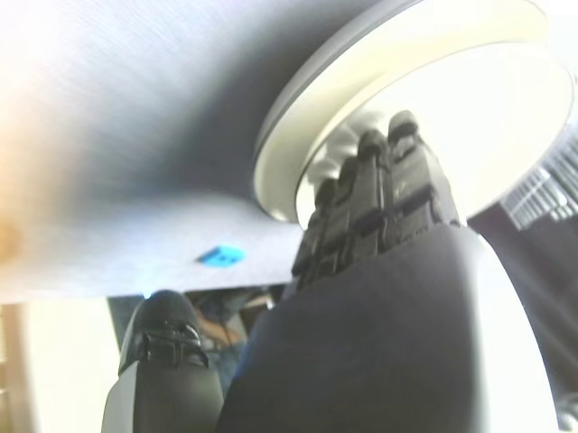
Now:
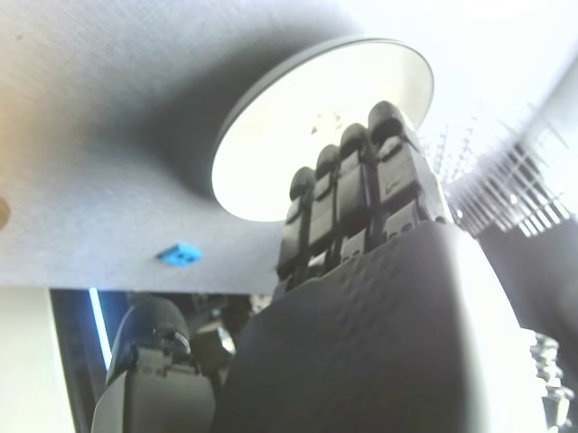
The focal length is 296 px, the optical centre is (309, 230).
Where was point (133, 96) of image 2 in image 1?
[134, 83]
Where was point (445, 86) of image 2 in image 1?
[557, 31]
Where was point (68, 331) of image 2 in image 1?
[123, 322]
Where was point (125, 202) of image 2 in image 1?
[152, 211]
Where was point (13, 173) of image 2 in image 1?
[8, 194]
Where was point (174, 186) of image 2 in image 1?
[207, 189]
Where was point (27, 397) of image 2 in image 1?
[89, 387]
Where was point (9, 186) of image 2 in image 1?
[9, 208]
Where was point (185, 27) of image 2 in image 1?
out of view
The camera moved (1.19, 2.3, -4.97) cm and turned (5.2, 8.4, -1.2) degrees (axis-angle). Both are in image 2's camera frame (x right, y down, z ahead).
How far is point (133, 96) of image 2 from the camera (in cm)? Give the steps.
Match in image 1: (134, 83)
Lens distortion: small
Without the rotation = (134, 83) rotated by (-5.2, -8.4, 1.2) degrees = (82, 98)
Parallax in x = 82 - 133 = -51 px
Pixels from centre = 82 - 309 = -227 px
Depth = (focal length * move right - pixels from centre * move ahead) / parallax = (296 * 1.19 - (-227) * (-4.97)) / (-51) = (352.24 - 1128.19) / (-51) = -775.95 / (-51) = 15.2 cm
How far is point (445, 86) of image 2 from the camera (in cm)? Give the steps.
Match in image 1: (557, 31)
Lens distortion: too large to triangulate
Estimated depth ~ 28.5 cm
